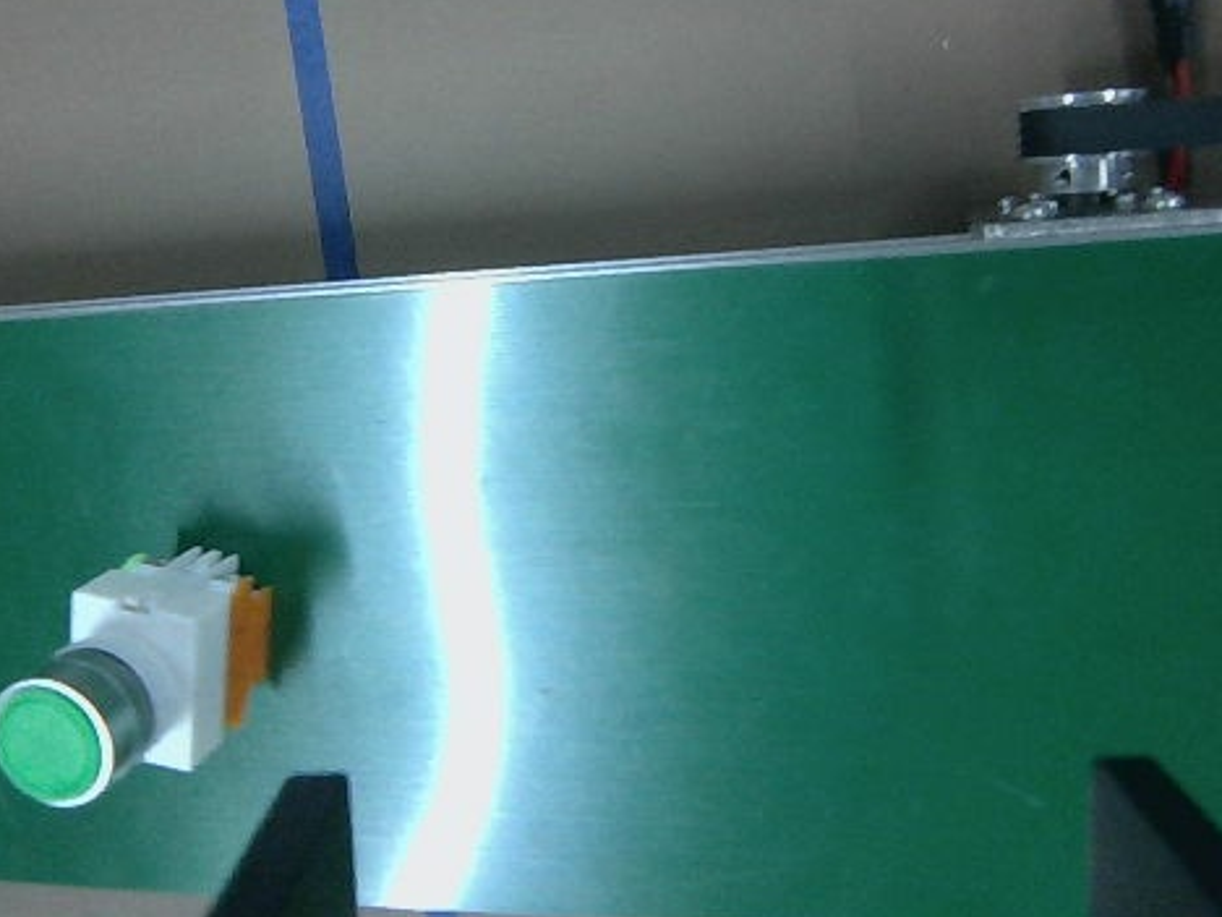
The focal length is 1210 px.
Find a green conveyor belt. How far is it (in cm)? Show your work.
Location: (729, 591)
Endpoints: (614, 273), (618, 913)
Apparent size = √((618 - 614)² + (913 - 273)²) = 640 px
True size ≈ 14.6 cm
Depth = focal length · true size / apparent size = 1210 · 14.6 / 640 = 27.6 cm
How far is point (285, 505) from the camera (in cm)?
28.2
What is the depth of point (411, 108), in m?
0.332
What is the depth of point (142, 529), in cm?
29.1
